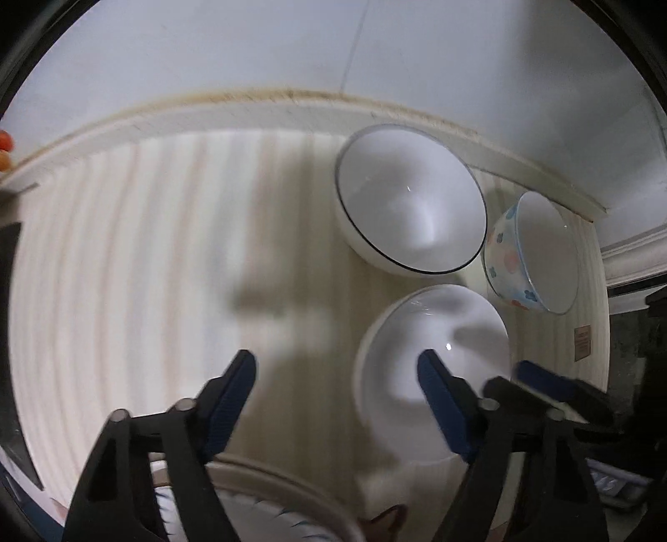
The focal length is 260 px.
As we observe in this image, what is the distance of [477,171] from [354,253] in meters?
0.196

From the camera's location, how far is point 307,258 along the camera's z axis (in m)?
0.195

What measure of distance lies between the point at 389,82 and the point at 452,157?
8.6 cm

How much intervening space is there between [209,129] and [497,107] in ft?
0.946

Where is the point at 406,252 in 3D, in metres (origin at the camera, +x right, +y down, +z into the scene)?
(0.063, -0.026, 0.212)

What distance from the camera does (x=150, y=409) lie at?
0.151m

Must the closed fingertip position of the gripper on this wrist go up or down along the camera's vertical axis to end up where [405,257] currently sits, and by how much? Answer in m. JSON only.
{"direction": "up", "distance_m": 0.057}

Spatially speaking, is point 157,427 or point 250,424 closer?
point 157,427

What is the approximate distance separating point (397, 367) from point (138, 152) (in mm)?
327

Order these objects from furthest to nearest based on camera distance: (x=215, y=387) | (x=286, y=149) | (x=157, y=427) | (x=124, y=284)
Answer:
(x=286, y=149)
(x=124, y=284)
(x=215, y=387)
(x=157, y=427)

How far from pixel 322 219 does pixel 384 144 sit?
3.16 inches

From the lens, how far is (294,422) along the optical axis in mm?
170

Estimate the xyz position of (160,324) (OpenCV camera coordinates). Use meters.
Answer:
(-0.136, 0.033, 0.166)

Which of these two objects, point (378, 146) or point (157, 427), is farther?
point (378, 146)

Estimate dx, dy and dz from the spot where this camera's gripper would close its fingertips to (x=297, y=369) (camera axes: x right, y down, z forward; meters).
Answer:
(-0.026, 0.029, 0.049)

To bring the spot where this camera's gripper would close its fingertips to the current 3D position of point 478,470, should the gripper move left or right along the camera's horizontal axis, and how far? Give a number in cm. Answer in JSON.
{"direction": "right", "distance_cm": 4.0}

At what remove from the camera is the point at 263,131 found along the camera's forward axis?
0.686 ft

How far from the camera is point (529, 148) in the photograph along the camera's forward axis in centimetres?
20.9

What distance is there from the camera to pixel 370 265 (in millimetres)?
204

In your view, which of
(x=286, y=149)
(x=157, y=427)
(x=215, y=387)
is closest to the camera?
(x=157, y=427)

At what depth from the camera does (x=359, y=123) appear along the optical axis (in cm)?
20.5

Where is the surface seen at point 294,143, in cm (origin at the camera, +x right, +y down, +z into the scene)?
(-3.6, -13.1, 21.3)

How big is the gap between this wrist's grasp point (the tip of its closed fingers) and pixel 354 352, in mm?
63

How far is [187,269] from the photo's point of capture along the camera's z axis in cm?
17.7

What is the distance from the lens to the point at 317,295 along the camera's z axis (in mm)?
192

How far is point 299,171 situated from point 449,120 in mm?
162

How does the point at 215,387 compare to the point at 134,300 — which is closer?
the point at 215,387
